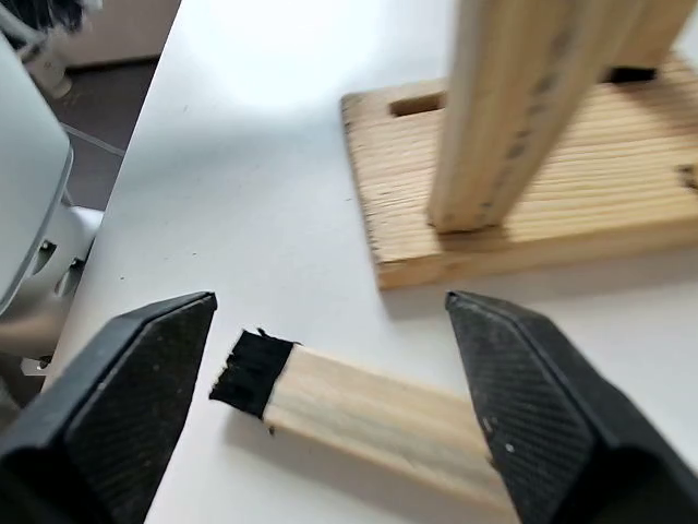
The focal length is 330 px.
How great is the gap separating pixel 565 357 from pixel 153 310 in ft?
0.279

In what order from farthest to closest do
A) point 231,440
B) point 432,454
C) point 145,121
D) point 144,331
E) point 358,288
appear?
point 145,121
point 358,288
point 231,440
point 432,454
point 144,331

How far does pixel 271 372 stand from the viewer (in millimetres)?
153

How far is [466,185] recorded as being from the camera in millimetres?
136

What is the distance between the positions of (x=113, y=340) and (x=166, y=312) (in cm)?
1.3

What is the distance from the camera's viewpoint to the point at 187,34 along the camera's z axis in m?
0.337

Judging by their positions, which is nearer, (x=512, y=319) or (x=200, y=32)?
(x=512, y=319)

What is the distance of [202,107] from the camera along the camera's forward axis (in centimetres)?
28.0

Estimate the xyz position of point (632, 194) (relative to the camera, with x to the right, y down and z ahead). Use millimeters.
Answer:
(150, -44, 169)

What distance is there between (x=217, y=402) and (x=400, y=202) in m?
0.141

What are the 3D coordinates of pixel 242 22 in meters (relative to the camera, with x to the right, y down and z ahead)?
(-0.096, -0.262, 0.335)

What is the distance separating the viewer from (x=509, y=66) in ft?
0.302

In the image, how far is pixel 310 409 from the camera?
14.2 centimetres

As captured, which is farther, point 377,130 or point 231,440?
point 377,130

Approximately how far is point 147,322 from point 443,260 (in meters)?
0.135

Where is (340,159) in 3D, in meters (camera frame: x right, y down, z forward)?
(0.002, -0.086, 0.234)

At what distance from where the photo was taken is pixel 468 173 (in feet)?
0.428

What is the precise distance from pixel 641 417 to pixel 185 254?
0.220m

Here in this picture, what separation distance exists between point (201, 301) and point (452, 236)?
126mm

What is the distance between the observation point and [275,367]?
0.154 m

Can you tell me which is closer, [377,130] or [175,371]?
[175,371]

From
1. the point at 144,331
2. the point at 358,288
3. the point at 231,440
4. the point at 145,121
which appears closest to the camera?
the point at 144,331

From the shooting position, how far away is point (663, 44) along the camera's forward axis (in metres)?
0.172
